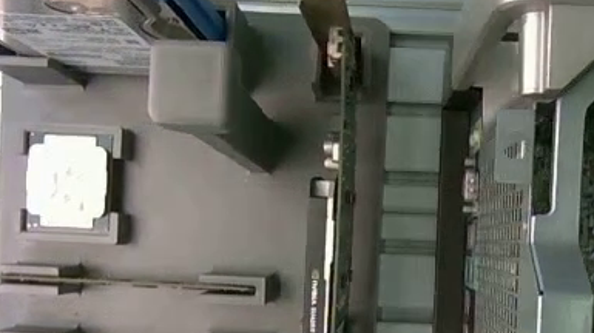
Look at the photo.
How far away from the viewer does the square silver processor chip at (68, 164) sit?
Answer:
32.7 cm.
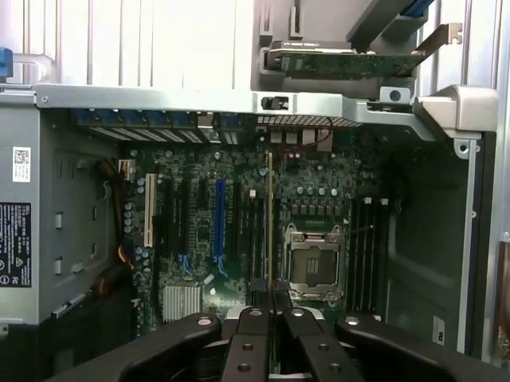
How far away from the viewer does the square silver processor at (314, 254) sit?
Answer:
38.3 cm.
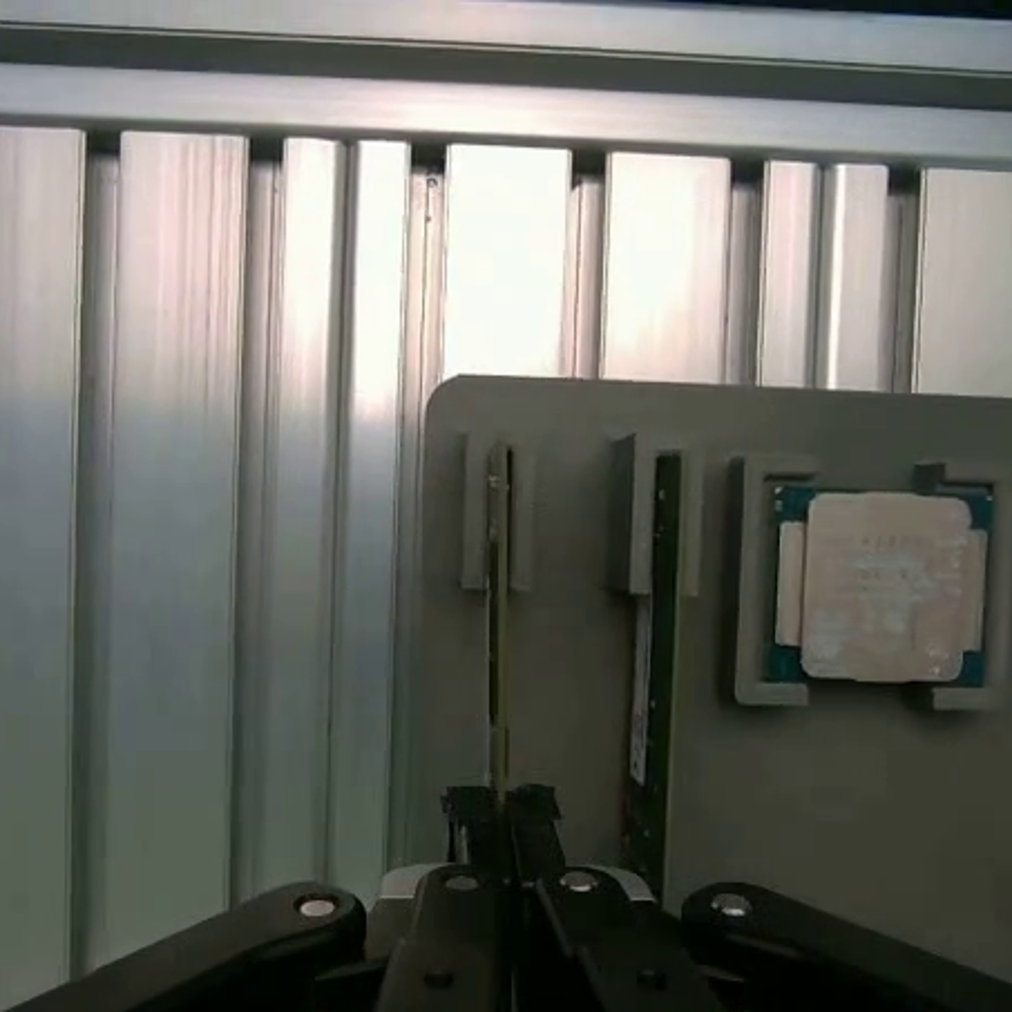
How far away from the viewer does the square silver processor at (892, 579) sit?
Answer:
20.0 cm.
